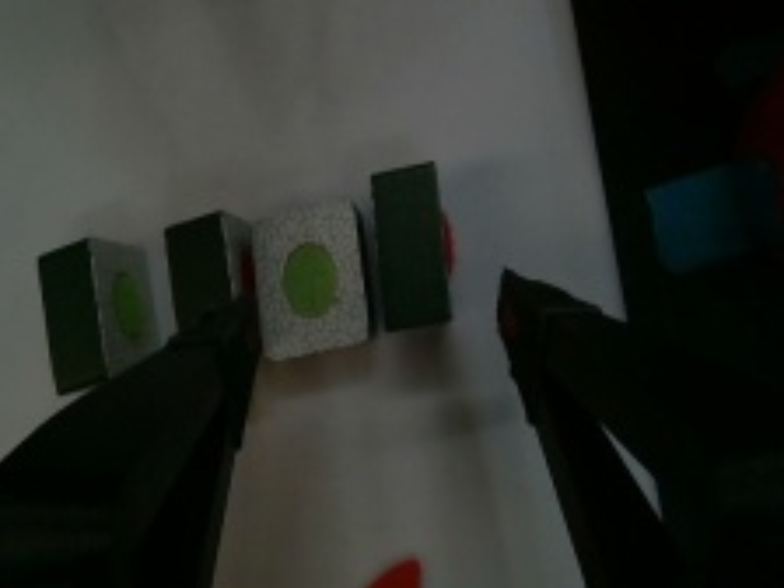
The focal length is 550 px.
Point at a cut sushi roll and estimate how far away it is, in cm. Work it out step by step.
Location: (271, 288)
Opposite edges: (255, 286), (363, 274)
Span in the image = √((363 - 255)² + (286 - 274)²) = 109 px
True span ≈ 3.6 cm
Depth = focal length · true span / span in the image = 550 · 3.6 / 109 = 18.2 cm
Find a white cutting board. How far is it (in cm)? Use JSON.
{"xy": [320, 78], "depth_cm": 21.4}
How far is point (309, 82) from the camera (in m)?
0.215
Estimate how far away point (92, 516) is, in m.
0.071
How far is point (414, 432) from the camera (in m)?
0.197
